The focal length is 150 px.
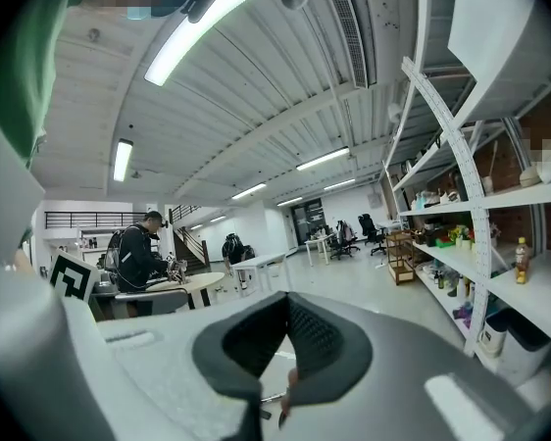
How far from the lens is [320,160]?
2869mm

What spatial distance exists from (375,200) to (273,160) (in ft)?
13.093

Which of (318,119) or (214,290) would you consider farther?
(214,290)

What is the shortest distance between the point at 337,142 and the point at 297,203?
3.022 metres

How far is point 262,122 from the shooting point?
2.133 meters

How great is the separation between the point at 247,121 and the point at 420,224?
3.567 meters

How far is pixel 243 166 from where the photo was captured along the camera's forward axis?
134.03 inches

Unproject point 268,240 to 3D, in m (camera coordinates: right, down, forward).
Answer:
(-0.272, 0.735, 5.371)

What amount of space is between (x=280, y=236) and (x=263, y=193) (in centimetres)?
176.6

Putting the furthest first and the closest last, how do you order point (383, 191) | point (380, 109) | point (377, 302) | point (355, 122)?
point (383, 191), point (355, 122), point (380, 109), point (377, 302)

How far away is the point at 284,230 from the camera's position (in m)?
5.898

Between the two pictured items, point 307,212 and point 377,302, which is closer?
point 377,302

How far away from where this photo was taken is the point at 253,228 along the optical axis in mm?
5640

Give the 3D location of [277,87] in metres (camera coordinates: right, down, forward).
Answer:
(-0.002, -1.686, 1.504)

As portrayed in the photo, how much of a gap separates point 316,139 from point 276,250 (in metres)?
3.946

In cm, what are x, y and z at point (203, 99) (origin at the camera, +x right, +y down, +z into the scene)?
(-93.7, -151.3, 147.2)

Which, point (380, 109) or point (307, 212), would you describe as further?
point (307, 212)

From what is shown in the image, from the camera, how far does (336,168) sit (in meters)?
4.328

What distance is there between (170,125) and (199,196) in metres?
3.073

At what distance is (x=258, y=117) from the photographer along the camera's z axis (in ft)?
6.538

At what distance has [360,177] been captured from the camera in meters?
4.689

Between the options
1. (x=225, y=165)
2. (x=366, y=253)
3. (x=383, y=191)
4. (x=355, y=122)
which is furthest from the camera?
(x=383, y=191)

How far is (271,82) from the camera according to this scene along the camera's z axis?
141.7cm
